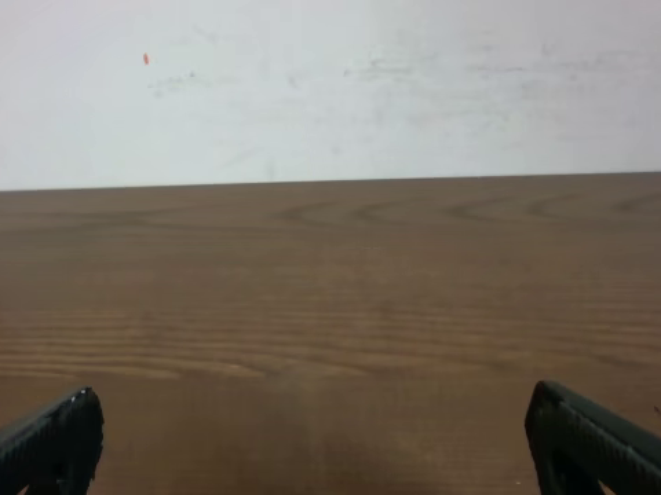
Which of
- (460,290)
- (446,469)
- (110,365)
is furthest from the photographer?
(460,290)

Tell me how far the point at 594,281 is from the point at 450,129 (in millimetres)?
261

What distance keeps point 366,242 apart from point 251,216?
0.15 metres

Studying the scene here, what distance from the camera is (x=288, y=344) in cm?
34.6

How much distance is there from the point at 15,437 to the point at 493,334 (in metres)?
0.34

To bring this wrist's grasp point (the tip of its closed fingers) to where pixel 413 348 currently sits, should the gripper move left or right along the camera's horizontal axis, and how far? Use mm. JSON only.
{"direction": "right", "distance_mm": 69}

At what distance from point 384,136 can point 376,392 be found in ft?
1.22

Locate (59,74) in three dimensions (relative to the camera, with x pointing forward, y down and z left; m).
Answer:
(0.530, -0.214, 0.334)

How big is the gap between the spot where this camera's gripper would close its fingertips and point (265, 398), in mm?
222

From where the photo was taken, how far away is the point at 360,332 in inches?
14.12

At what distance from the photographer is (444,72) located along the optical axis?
21.57 inches

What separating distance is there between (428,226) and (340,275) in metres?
0.14

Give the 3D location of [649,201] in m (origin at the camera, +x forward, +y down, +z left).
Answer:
(0.548, -0.055, -0.377)

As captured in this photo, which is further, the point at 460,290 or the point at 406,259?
the point at 406,259

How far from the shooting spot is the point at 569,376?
32.0 cm

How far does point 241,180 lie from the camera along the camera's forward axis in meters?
0.61

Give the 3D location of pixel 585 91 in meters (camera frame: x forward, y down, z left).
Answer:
(0.565, -0.193, -0.314)

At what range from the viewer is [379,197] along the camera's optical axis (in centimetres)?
56.7

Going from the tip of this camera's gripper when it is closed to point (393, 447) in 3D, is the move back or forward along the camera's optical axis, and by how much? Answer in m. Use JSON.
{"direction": "forward", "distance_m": 0.176}

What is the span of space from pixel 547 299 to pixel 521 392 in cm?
11.6

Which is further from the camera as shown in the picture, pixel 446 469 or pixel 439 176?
pixel 439 176

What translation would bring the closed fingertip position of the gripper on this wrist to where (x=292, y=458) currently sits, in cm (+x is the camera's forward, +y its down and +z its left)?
(17.0, 9.2, 1.6)

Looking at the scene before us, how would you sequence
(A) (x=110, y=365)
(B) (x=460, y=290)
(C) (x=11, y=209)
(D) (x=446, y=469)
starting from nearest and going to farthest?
(D) (x=446, y=469) → (A) (x=110, y=365) → (B) (x=460, y=290) → (C) (x=11, y=209)

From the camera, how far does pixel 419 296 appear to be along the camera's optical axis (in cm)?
39.7

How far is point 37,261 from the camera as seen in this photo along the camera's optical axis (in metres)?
0.45

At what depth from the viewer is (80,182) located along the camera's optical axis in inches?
23.72

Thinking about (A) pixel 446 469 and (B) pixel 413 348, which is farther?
(B) pixel 413 348
